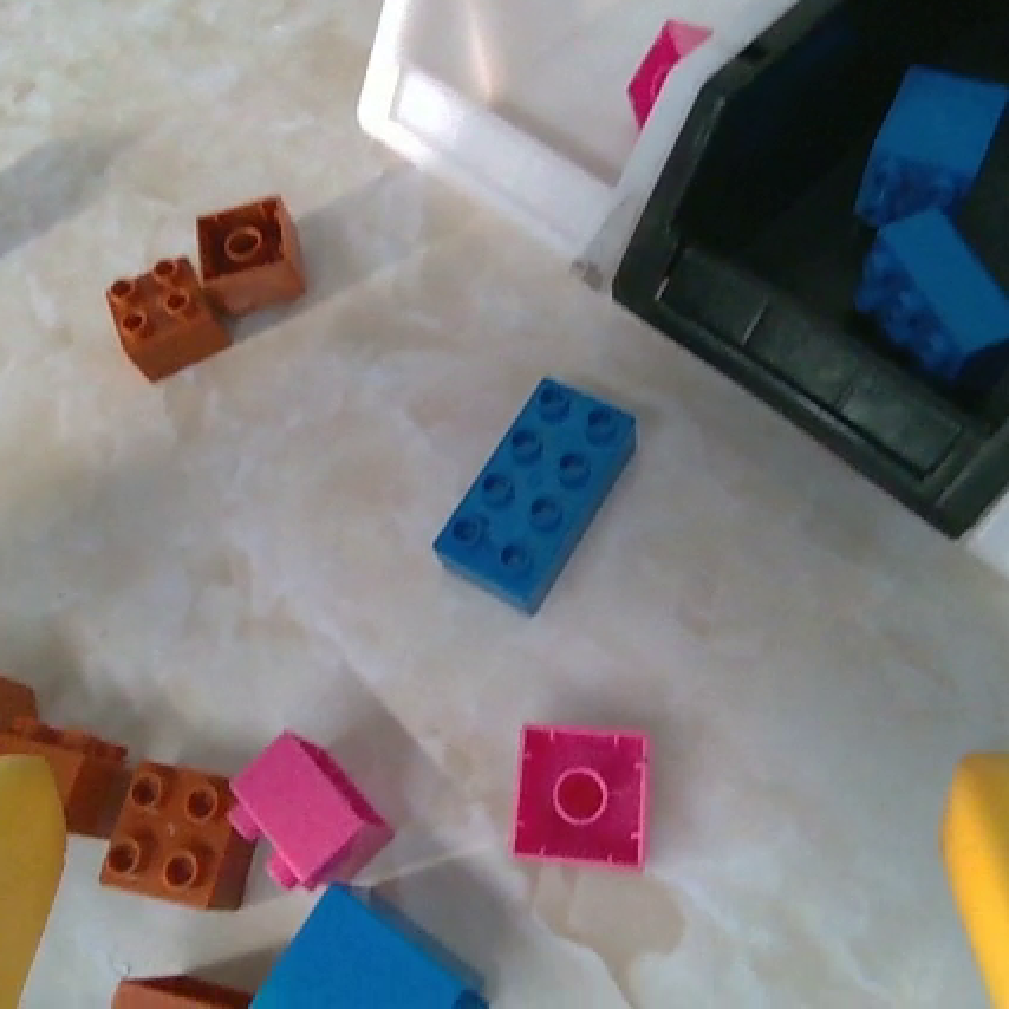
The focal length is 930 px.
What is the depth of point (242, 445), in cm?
31.1
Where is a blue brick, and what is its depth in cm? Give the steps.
Position in the image: (516, 525)
Edge pixels: (480, 585), (593, 398)
Apparent size = sqrt((593 - 480)^2 + (585 - 398)^2) = 218 px
True size ≈ 6.5 cm
Depth = focal length * true size / apparent size = 930 * 6.5 / 218 = 27.7 cm
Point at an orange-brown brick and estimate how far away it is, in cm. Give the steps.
Position in the image: (176, 849)
Edge pixels: (119, 819), (252, 853)
Apparent size = sqrt((252 - 119)^2 + (853 - 819)^2) = 137 px
True size ≈ 3.5 cm
Depth = focal length * true size / apparent size = 930 * 3.5 / 137 = 23.8 cm
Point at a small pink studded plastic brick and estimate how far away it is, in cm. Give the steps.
Position in the image: (584, 790)
Edge pixels: (578, 862), (588, 732)
Apparent size = sqrt((588 - 578)^2 + (862 - 732)^2) = 130 px
True size ≈ 3.0 cm
Depth = focal length * true size / apparent size = 930 * 3.0 / 130 = 21.5 cm
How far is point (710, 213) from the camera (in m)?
0.276
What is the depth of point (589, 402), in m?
0.277
